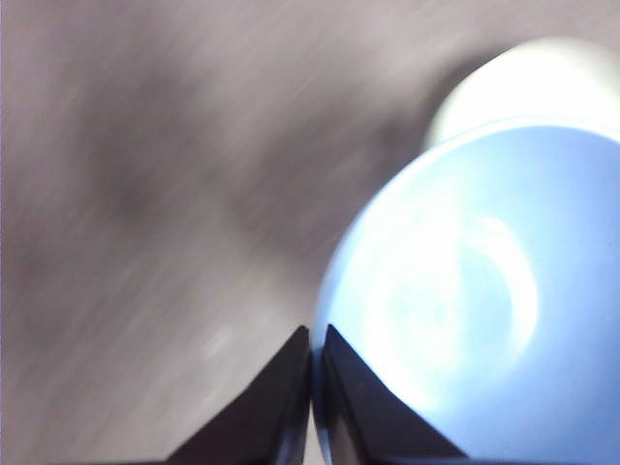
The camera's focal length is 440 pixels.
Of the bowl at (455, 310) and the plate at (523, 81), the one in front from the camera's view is the bowl.
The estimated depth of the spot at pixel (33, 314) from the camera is 0.224 meters.
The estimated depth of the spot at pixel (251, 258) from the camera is 0.256 meters.
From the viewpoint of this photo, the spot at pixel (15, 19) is 0.243 meters away.
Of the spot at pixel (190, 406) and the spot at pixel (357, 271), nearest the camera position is the spot at pixel (357, 271).
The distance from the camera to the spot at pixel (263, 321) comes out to 0.252 meters.
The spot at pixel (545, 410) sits 0.155 meters from the camera.
